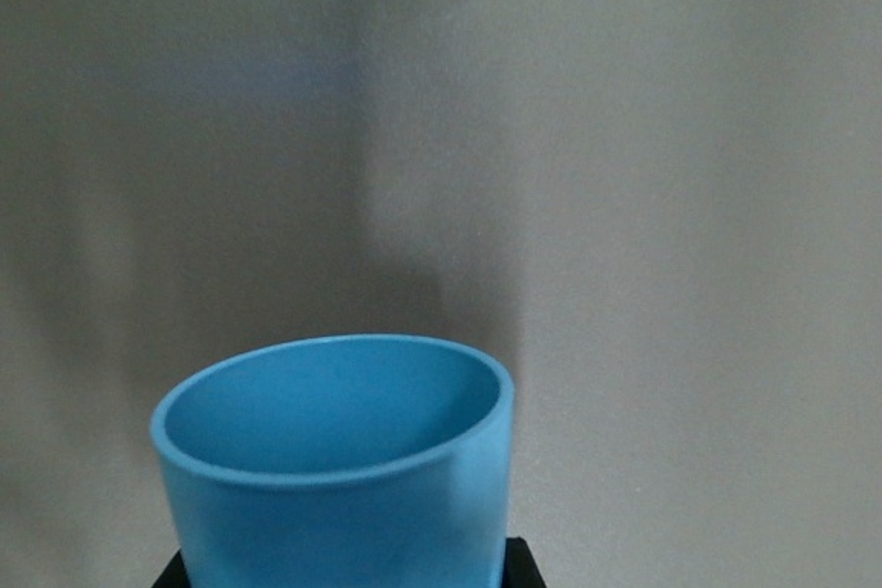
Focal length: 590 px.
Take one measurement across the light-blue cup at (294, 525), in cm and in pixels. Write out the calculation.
Physical size ≈ 6.6 cm
Opposite edges: (176, 525), (504, 525)
Size in pixels = 504 − 176 = 328 px
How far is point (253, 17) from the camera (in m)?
0.16
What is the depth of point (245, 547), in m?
0.10
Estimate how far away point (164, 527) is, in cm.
18.4
